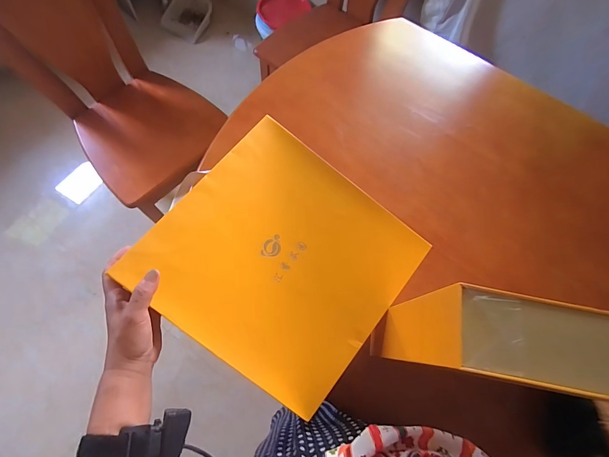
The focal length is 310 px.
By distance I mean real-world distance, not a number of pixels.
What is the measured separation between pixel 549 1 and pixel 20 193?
2.167 m

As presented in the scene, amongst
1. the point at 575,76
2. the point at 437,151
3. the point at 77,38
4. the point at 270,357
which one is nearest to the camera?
the point at 270,357

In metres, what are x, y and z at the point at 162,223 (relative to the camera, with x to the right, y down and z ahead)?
(-0.177, -0.006, 0.391)

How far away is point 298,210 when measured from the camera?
0.460 meters

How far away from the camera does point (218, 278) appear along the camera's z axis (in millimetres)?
418

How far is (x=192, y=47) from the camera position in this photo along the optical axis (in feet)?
5.222

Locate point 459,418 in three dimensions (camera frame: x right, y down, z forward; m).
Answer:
(0.274, 0.334, 0.556)

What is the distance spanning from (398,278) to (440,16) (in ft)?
3.003

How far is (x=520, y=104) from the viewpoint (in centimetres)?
58.3

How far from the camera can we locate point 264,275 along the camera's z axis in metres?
0.442

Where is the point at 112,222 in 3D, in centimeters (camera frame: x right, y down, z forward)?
(-92.7, -3.0, 151.8)

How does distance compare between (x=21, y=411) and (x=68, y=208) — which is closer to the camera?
(x=21, y=411)

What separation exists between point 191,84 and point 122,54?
697 mm

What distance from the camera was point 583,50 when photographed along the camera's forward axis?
0.799m

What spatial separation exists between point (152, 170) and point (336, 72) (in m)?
0.692

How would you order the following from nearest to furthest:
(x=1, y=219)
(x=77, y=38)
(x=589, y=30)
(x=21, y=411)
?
1. (x=589, y=30)
2. (x=77, y=38)
3. (x=21, y=411)
4. (x=1, y=219)

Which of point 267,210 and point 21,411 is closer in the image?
point 267,210

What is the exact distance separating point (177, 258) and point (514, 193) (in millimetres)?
582

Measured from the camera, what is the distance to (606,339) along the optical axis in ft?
0.853

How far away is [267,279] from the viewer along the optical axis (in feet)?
1.452

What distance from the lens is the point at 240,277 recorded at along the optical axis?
43.1 centimetres

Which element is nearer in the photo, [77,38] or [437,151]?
[437,151]

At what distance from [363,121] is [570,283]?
461 millimetres
